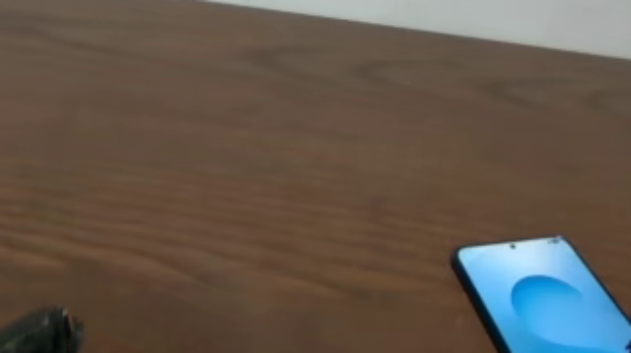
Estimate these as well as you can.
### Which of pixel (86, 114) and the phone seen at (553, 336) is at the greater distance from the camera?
Pixel (86, 114)

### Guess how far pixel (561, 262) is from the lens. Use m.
Approximately 0.350 m

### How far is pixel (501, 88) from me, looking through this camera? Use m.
Approximately 0.531 m

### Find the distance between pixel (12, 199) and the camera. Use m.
Approximately 0.351 m

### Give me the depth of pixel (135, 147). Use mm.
Approximately 401 mm

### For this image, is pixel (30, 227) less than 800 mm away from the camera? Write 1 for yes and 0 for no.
1

